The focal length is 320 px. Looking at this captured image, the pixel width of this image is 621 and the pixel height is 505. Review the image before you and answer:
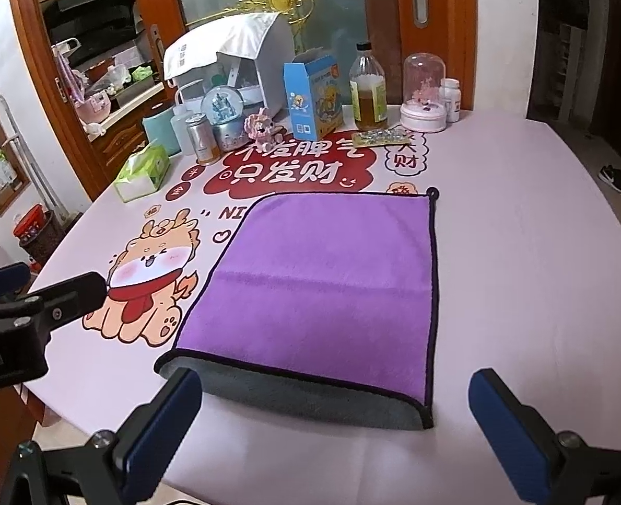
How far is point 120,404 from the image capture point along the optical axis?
309 mm

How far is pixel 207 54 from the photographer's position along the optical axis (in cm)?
61.6

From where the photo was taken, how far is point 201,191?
60.2 cm

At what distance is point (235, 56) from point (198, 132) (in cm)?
21.4

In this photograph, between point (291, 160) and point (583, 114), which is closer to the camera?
point (291, 160)

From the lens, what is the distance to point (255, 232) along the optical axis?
472 mm

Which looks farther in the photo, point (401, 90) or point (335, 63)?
point (401, 90)

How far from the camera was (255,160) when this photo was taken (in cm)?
64.9

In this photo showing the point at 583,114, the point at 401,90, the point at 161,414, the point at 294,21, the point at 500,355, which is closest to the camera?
the point at 161,414

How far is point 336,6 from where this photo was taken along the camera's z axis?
0.655 meters

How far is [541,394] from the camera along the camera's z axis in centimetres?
23.5

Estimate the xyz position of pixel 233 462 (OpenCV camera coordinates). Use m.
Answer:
(-0.079, 0.198, 0.252)

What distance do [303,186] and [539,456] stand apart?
1.713 ft

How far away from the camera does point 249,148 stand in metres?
0.698

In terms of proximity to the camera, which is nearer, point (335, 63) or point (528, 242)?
point (528, 242)

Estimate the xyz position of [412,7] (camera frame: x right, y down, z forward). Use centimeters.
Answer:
(23.4, -61.4, 58.8)

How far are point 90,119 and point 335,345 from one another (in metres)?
1.711

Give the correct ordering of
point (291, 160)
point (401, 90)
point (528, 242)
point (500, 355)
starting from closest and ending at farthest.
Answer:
point (500, 355), point (528, 242), point (291, 160), point (401, 90)

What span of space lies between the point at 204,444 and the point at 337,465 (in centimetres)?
13.6

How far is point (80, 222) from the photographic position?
25.47 inches

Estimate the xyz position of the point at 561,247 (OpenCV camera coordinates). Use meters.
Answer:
(0.360, -0.015, 0.357)

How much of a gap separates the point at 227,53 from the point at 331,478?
2.526ft

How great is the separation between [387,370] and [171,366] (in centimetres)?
23.2
